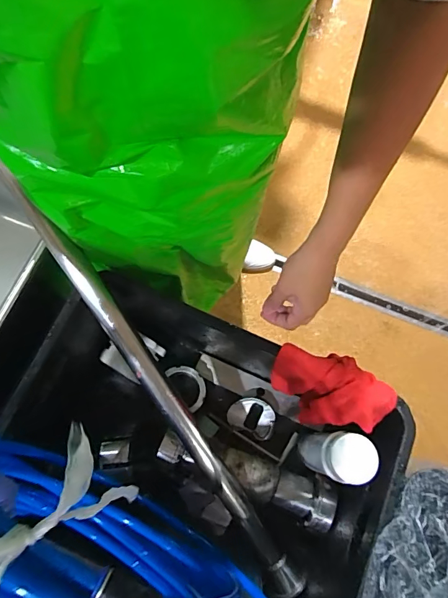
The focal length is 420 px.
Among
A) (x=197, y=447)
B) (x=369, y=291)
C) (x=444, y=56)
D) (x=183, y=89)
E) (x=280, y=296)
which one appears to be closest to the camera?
(x=183, y=89)

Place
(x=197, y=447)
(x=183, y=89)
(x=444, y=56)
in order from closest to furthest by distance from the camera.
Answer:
(x=183, y=89), (x=444, y=56), (x=197, y=447)

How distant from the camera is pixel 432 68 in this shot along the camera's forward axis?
337mm

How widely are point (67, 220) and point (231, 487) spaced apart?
0.457 m

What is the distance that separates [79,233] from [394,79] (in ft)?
1.180

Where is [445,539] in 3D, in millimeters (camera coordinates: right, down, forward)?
(277, 300, 515)

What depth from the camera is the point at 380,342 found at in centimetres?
134.4

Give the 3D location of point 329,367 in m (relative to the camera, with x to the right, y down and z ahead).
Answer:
(0.145, 0.094, 0.574)

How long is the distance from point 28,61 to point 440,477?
23.79 inches

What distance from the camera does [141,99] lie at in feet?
0.841

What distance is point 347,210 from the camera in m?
0.415

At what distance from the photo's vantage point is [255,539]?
2.146 ft

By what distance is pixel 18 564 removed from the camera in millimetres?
248

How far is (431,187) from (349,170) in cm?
132.9

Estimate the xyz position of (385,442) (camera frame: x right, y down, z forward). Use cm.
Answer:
(22.0, 19.6, 56.5)

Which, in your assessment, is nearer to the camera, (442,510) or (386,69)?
(386,69)

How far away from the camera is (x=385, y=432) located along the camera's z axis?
22.45 inches

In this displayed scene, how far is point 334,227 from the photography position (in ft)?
1.411

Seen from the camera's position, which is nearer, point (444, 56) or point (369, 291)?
point (444, 56)

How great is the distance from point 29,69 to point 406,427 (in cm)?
56.8

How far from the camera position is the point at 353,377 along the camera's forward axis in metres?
0.555

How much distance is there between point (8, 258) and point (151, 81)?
97.1 centimetres

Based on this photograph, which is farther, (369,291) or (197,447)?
(369,291)
